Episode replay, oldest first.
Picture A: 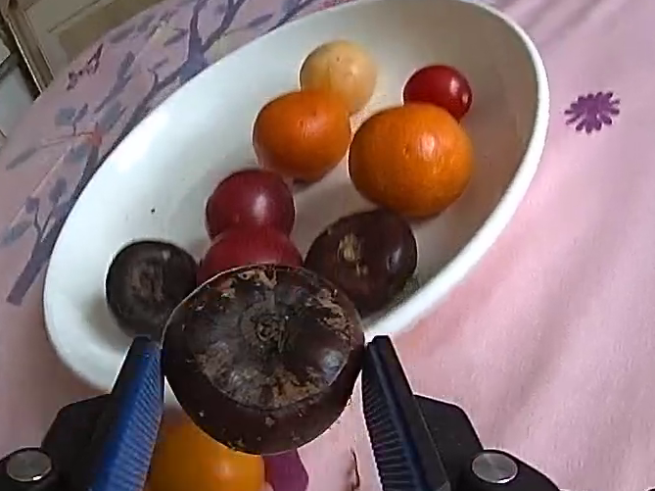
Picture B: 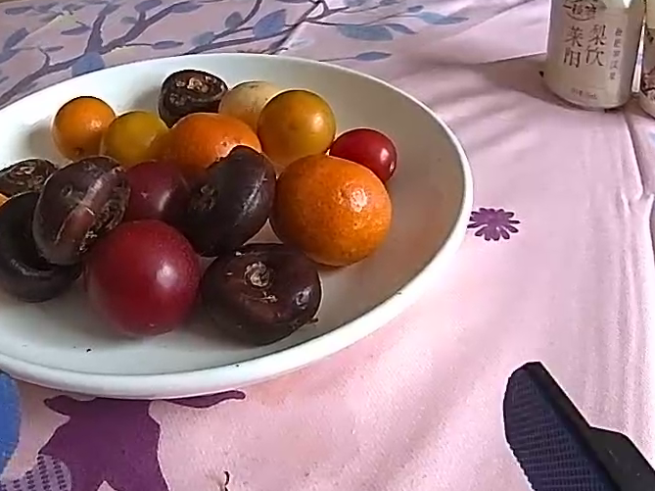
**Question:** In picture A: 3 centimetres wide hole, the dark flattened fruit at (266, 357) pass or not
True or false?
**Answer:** false

